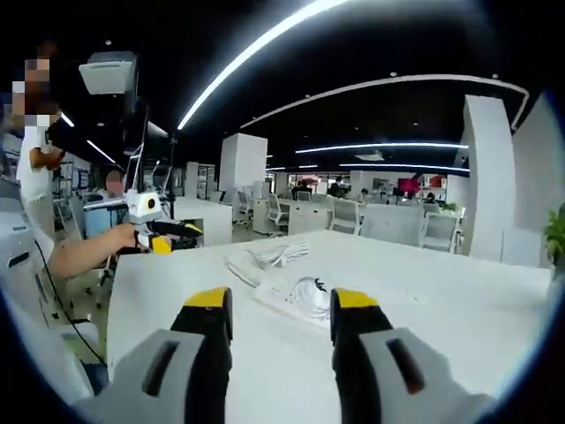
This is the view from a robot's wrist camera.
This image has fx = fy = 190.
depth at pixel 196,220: 217 cm
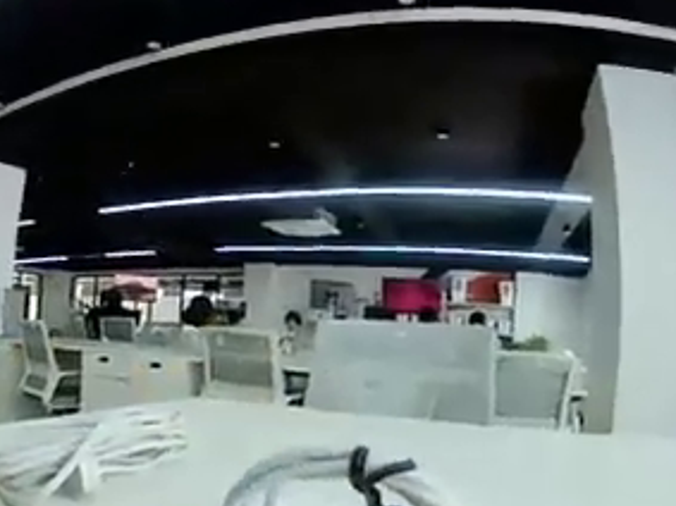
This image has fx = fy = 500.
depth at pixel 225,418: 81 cm
